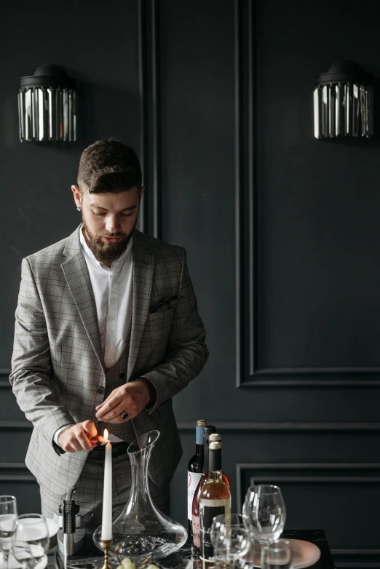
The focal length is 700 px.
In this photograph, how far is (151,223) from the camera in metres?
2.96

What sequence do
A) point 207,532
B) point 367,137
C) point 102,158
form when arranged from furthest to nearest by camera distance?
1. point 367,137
2. point 102,158
3. point 207,532

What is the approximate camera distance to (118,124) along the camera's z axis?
9.59 ft

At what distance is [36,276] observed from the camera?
2123 millimetres

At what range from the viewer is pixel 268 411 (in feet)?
9.71

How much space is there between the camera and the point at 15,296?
2.97m

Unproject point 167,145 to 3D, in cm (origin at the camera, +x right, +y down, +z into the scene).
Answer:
(-10, -58, 294)

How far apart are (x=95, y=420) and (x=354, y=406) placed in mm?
1276

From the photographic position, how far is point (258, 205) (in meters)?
2.95

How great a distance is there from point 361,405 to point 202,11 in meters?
1.76

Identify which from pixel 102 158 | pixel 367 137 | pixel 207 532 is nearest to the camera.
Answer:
pixel 207 532

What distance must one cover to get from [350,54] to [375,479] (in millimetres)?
1760

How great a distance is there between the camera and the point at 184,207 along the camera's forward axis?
2949 mm

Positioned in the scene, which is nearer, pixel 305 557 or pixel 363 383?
pixel 305 557

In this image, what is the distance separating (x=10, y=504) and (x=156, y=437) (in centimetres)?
33

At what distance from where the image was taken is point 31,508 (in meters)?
2.99

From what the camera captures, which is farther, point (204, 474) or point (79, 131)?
point (79, 131)

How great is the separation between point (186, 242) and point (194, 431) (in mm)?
793

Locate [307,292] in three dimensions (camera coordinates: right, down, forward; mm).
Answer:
(493, 35, 2949)

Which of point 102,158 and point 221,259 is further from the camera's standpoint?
point 221,259

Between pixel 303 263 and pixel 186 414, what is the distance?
0.80m

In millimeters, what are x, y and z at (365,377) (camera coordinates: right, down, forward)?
(734, 389, 2947)

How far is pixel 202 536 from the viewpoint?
142 centimetres
